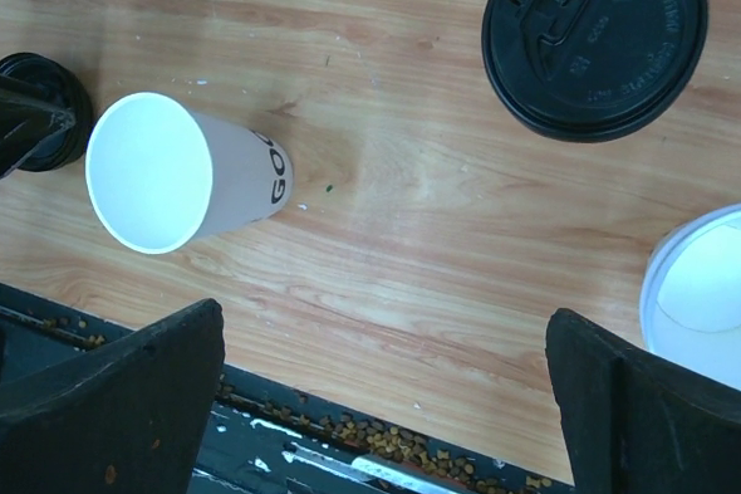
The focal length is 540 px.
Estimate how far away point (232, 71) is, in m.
0.399
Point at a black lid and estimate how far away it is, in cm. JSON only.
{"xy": [593, 34], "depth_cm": 21.4}
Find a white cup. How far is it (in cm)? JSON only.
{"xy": [186, 175], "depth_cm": 29.7}
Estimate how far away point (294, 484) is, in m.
0.420
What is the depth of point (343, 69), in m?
0.372
